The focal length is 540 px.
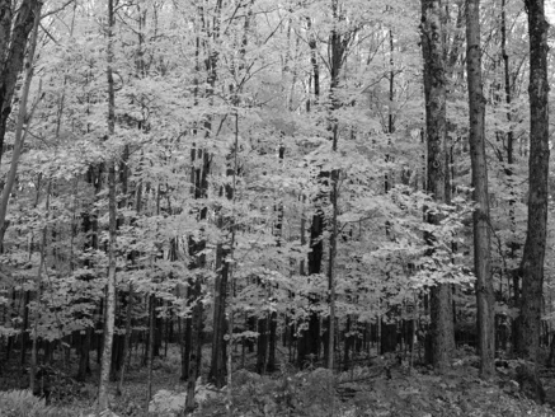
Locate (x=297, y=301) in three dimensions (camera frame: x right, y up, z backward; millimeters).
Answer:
(600, -2791, -16303)

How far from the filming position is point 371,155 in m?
16.4

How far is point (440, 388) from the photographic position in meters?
9.98

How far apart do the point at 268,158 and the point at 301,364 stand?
312 inches

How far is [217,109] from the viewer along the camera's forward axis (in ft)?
34.0

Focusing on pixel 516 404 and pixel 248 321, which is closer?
pixel 516 404

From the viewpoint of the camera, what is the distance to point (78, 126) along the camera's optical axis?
62.4 ft

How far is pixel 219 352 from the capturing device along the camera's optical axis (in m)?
16.9

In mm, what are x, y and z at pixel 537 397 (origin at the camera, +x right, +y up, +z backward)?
(5485, -3976, -11777)

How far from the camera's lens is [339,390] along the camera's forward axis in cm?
1159

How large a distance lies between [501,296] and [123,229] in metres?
15.4

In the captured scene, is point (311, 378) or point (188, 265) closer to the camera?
point (311, 378)

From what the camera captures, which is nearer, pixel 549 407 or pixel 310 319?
pixel 549 407

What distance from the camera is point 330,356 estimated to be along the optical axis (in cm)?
1222

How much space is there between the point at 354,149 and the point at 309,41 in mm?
3137

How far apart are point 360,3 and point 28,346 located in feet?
95.9

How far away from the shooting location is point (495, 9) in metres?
22.0

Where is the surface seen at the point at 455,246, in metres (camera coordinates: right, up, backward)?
(6.44, -1.35, -19.98)

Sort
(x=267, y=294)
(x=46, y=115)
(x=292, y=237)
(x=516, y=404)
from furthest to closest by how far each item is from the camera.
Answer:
(x=292, y=237) > (x=46, y=115) > (x=267, y=294) > (x=516, y=404)

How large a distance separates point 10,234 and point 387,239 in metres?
13.3

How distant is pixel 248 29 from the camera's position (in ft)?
40.6

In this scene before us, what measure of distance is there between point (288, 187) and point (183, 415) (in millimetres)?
5599

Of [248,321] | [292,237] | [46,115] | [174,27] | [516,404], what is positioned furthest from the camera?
[248,321]
